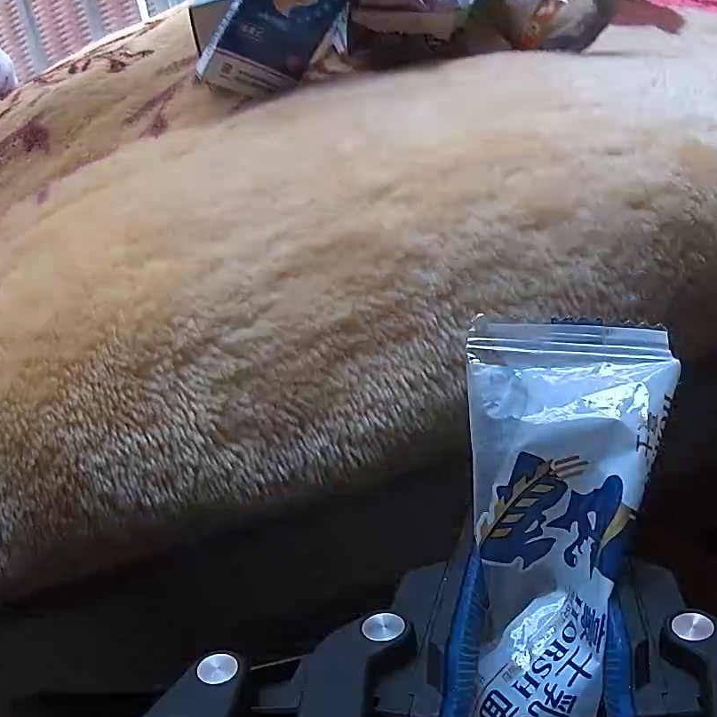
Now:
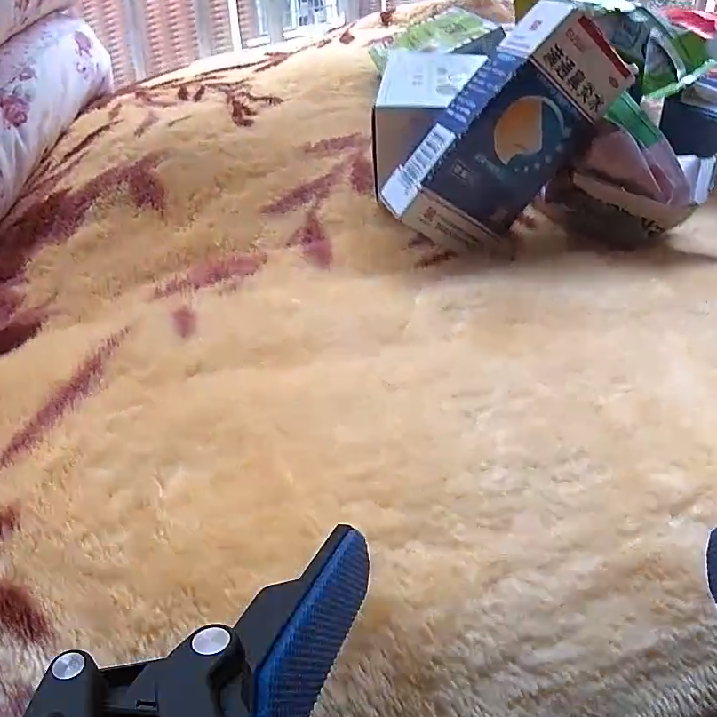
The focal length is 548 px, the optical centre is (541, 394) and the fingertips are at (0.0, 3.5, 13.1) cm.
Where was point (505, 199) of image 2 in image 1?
[293, 47]
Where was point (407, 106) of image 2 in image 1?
[216, 0]
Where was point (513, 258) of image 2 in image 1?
[301, 88]
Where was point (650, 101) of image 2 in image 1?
out of view
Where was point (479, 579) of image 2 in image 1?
[191, 275]
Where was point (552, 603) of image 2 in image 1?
[250, 286]
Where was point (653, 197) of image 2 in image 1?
[418, 10]
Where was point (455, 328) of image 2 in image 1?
[233, 133]
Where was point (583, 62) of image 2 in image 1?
out of view
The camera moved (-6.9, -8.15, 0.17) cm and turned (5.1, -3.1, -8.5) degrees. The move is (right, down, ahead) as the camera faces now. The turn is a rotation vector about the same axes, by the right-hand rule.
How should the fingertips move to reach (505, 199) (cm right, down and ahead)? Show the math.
In image 1: (293, 47)
Lens distortion: too large to triangulate
Estimated depth ≈ 22.7 cm
Right of the camera ≈ -1.6 cm
Down from the camera ≈ -8.5 cm
Offset = (right, down, depth) - fingertips = (-1.6, -8.5, 22.7) - (0.0, 3.5, 13.1) = (-1.6, -12.0, 9.6) cm
Between the fingers? no
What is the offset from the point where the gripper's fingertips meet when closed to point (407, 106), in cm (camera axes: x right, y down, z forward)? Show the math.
In image 1: (216, 0)
Lens distortion: too large to triangulate
Estimated depth ≈ 22.0 cm
Right of the camera ≈ -6.1 cm
Down from the camera ≈ -13.2 cm
Offset = (right, down, depth) - fingertips = (-6.1, -13.2, 22.0) - (0.0, 3.5, 13.1) = (-6.1, -16.7, 8.9) cm
Between the fingers? no
